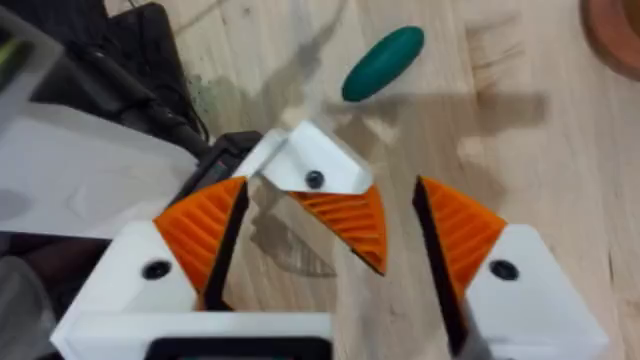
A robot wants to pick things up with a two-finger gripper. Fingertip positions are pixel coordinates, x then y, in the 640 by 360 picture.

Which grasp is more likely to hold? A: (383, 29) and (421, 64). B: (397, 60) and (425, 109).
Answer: A

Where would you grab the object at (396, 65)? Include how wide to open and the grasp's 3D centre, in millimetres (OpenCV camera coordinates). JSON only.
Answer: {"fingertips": [[362, 46], [401, 89]], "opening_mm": 55, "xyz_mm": [55, -102, 346]}

